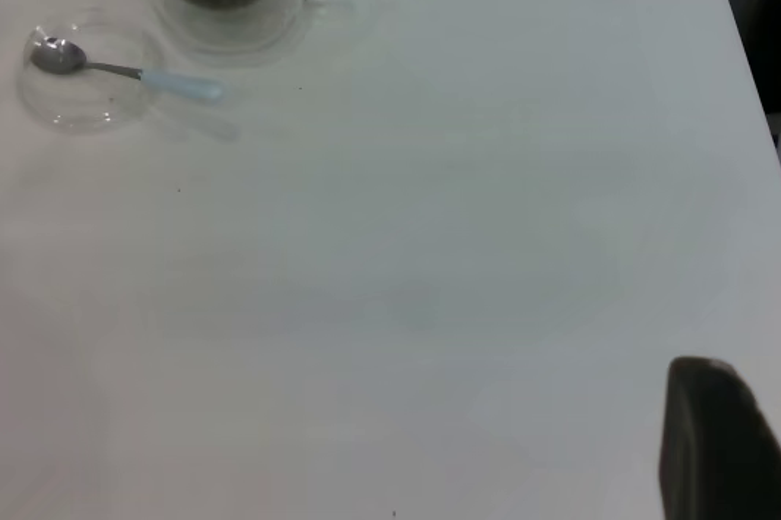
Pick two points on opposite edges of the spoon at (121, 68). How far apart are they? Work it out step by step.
True size ≈ 12.0 cm
Edges: (33, 51), (222, 89)
Apparent size = √((222 − 33)² + (89 − 51)²) = 193 px
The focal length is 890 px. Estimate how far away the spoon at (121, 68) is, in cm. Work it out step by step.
Distance = focal length × true size ÷ apparent size = 890 × 12.0 ÷ 193 = 55.3 cm
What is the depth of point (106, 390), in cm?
46.5
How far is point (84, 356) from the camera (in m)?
0.474
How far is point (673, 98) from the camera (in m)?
0.585
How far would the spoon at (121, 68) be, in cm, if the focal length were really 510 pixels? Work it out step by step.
Distance = focal length × true size ÷ apparent size = 510 × 12.0 ÷ 193 = 31.7 cm
